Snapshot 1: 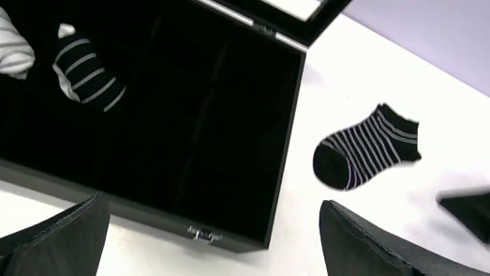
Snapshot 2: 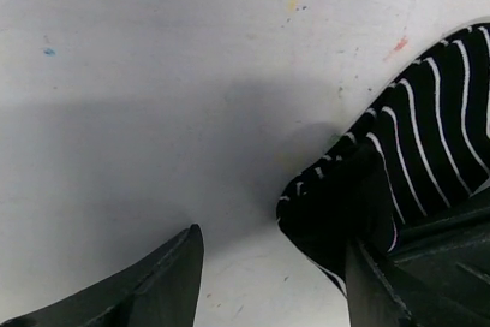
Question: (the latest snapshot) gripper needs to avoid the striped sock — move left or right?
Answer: Left

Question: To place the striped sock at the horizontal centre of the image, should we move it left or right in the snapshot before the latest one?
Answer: Right

